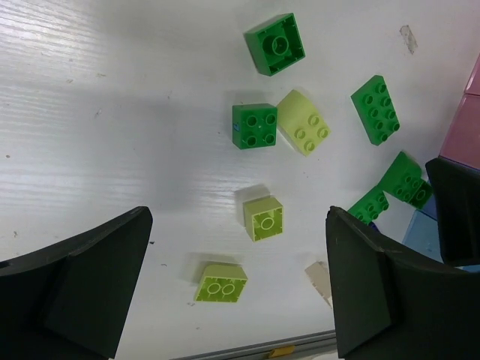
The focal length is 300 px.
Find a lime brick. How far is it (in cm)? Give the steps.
Position in the image: (302, 125)
Endpoints: (282, 100), (319, 144)
Size in the image = √((319 − 282)² + (144 − 100)²) = 57 px
Physical size ≈ 5.0 cm
Distance = focal length × physical size ÷ size in the image = 300 × 5.0 ÷ 57 = 26.3 cm
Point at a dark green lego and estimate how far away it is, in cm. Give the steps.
Position in the image: (274, 41)
Endpoints: (252, 56), (298, 33)
Size in the image = √((298 − 252)² + (56 − 33)²) = 51 px
Physical size ≈ 3.6 cm
Distance = focal length × physical size ÷ size in the image = 300 × 3.6 ÷ 51 = 21.2 cm
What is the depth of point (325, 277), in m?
0.345
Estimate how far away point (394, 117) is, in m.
0.286
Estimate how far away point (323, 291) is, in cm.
34.1
